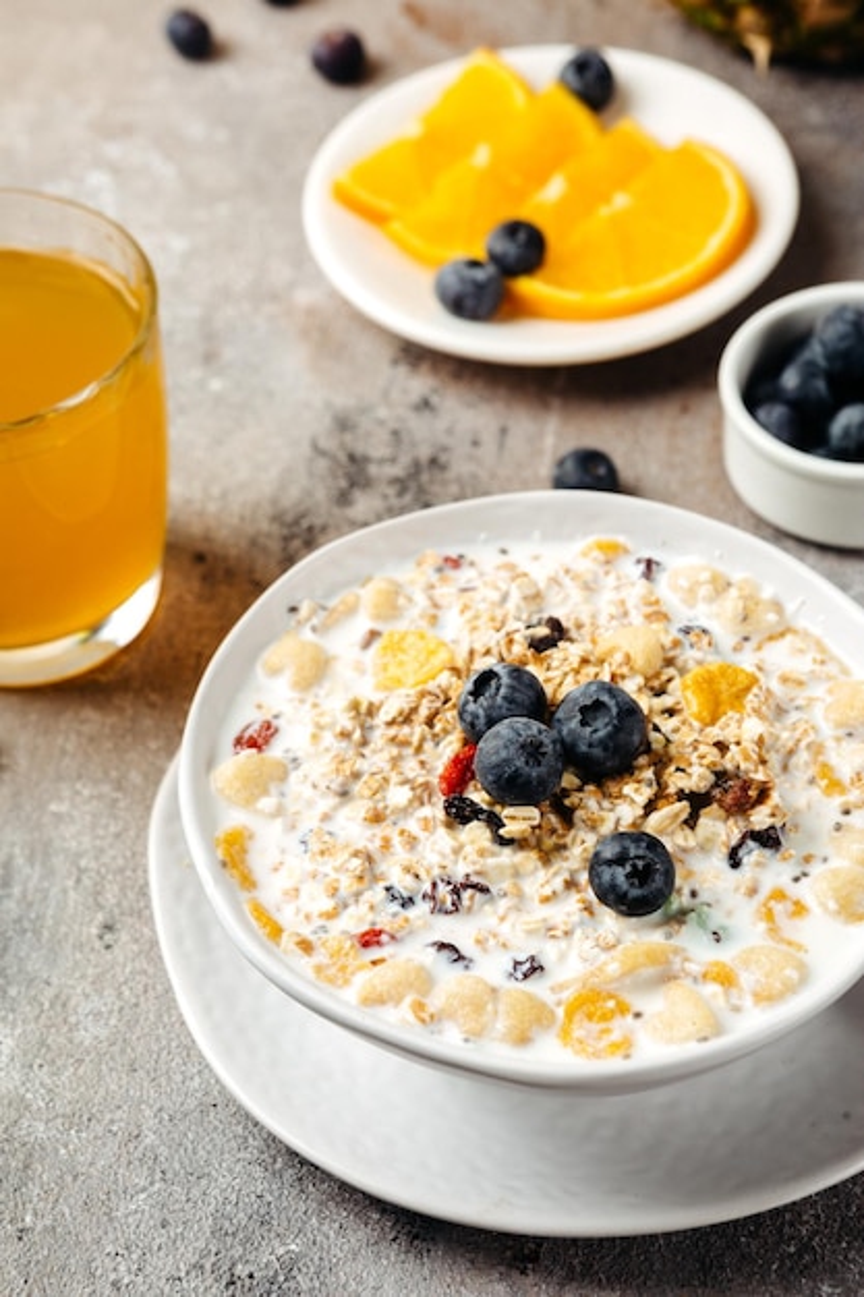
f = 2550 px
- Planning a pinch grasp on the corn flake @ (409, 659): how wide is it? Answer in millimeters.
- 15 millimeters
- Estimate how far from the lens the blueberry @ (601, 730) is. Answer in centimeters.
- 44.6 centimeters
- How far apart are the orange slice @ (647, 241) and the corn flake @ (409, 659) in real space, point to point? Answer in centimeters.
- 15.9 centimeters
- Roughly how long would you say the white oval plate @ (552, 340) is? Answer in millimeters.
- 117 millimeters
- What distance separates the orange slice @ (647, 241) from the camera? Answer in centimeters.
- 59.1 centimeters
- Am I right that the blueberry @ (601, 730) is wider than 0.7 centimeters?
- yes
